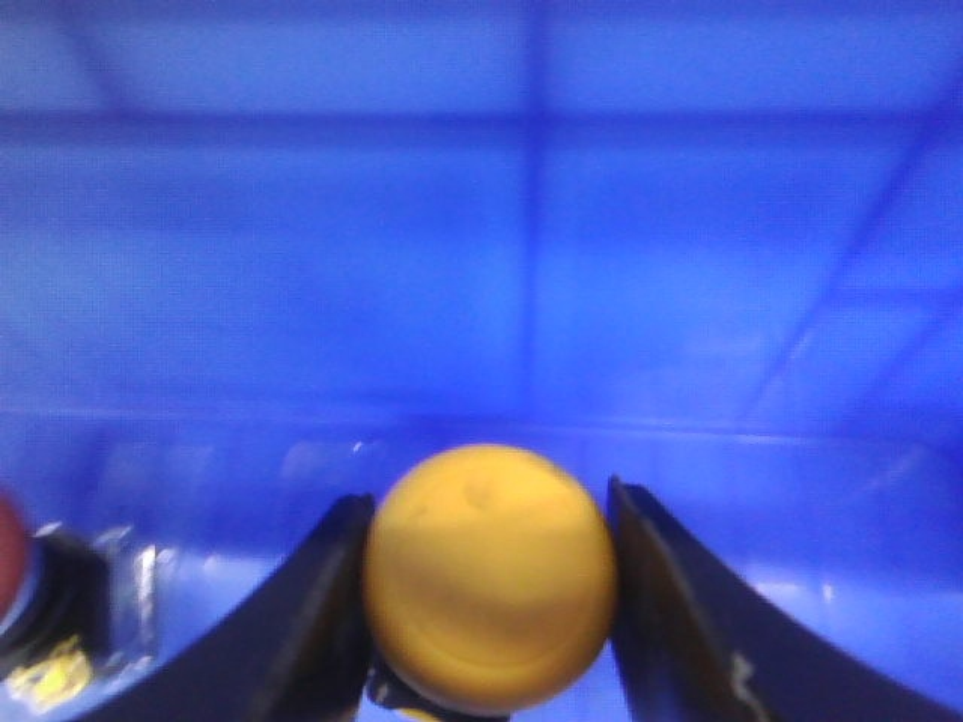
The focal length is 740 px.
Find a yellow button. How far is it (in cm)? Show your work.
Pixel: (489, 557)
Edges: (364, 579), (616, 579)
Size in pixels = 616 - 364 = 252 px
True size ≈ 3.5 cm
Distance = focal length · true size / size in pixels = 740 · 3.5 / 252 = 10.3 cm
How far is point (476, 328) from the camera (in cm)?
18.1
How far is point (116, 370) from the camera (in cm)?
20.9
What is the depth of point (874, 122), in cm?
12.3
